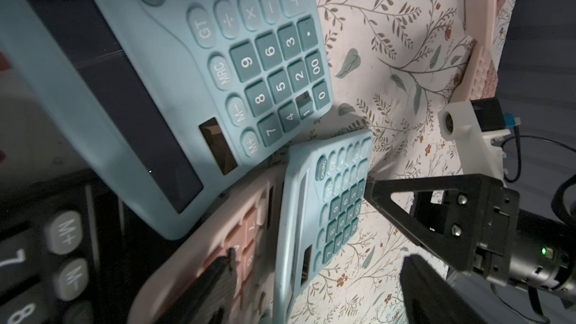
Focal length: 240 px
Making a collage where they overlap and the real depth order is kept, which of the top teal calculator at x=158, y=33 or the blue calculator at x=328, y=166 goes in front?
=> the top teal calculator
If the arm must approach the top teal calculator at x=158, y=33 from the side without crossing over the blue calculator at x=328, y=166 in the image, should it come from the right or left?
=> left
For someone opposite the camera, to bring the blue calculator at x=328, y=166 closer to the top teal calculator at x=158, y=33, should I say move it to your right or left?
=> right
